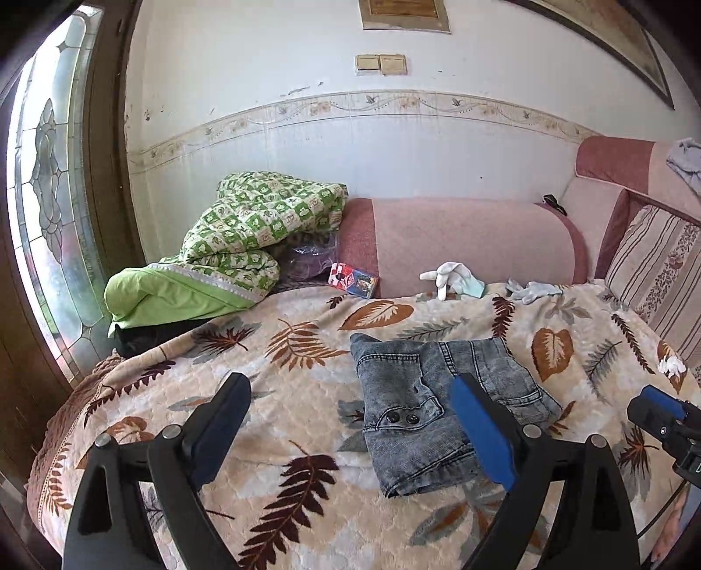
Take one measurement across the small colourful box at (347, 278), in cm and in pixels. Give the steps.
Physical span ≈ 12.0 cm
Endpoints: (330, 271), (374, 289)
Span in pixels = √((374 − 330)² + (289 − 271)²) = 48 px
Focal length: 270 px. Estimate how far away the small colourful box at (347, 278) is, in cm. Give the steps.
Distance = focal length × physical span / span in pixels = 270 × 12.0 / 48 = 67.5 cm
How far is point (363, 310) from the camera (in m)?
0.599
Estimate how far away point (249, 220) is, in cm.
59.3
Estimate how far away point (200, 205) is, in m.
0.889
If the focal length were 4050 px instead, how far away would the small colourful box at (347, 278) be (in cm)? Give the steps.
Distance = focal length × physical span / span in pixels = 4050 × 12.0 / 48 = 1012.5 cm
